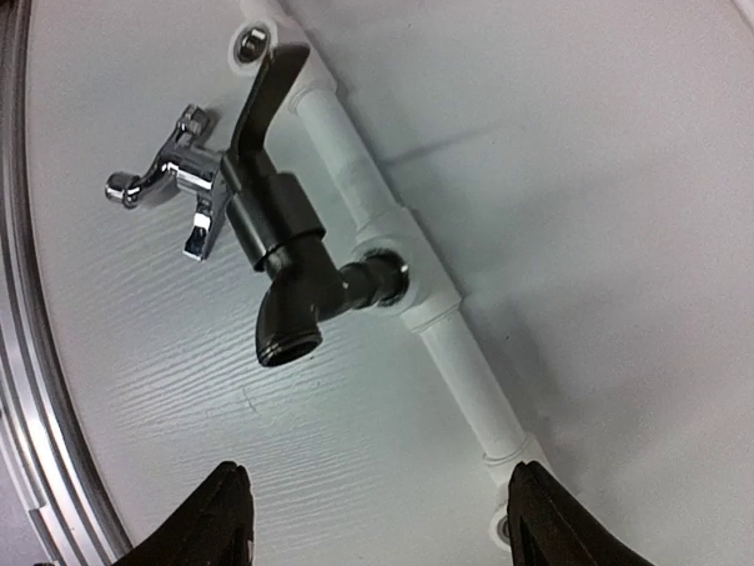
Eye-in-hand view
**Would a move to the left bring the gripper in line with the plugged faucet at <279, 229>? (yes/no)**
Yes.

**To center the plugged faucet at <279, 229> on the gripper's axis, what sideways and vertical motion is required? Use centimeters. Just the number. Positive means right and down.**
-3.9, -3.7

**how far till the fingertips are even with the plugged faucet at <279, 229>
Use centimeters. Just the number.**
6.9

